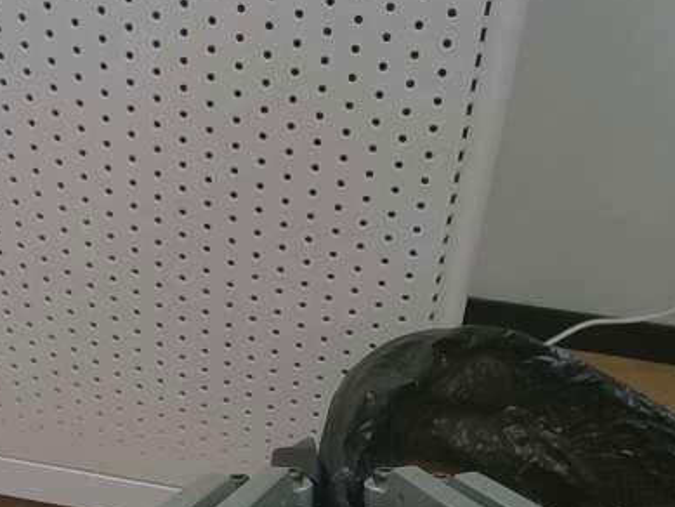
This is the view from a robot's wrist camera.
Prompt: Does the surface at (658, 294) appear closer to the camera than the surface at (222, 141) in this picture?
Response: no

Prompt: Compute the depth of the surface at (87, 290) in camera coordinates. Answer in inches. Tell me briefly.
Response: About 18.4 inches from the camera.

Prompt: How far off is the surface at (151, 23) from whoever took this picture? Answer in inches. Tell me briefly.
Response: About 15.7 inches.

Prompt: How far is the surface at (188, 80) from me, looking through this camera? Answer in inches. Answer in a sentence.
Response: The camera is 16.1 inches from the surface at (188, 80).

